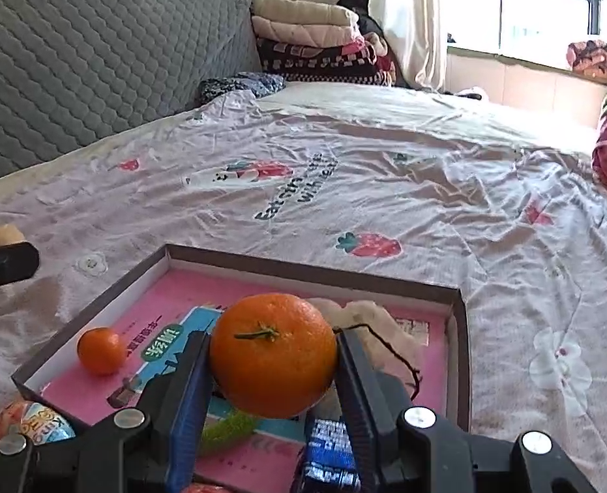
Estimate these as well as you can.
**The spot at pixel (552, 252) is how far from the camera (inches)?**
Roughly 17.4 in from the viewpoint.

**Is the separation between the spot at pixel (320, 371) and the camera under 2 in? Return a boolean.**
False

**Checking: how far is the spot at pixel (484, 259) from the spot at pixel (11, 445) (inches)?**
My estimate is 18.6 in.

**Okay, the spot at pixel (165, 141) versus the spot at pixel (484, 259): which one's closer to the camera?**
Should be the spot at pixel (484, 259).

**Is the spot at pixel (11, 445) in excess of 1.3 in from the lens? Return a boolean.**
True

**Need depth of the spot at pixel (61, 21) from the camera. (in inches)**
Roughly 29.4 in from the viewpoint.

